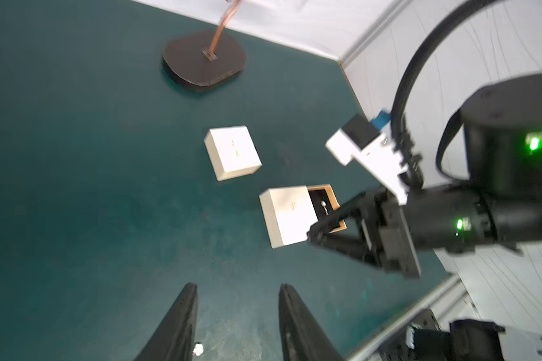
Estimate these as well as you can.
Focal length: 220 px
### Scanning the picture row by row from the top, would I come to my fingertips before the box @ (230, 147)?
No.

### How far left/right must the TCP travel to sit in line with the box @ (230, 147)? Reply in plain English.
Seen from the wrist camera, the box @ (230, 147) is offset from the fingertips by 0.016 meters left.

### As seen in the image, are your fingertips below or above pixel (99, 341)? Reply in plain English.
The fingertips appear above pixel (99, 341) in the image.

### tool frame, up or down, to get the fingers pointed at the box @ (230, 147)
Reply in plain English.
In the end effector's frame, the vertical direction toward the box @ (230, 147) is down.

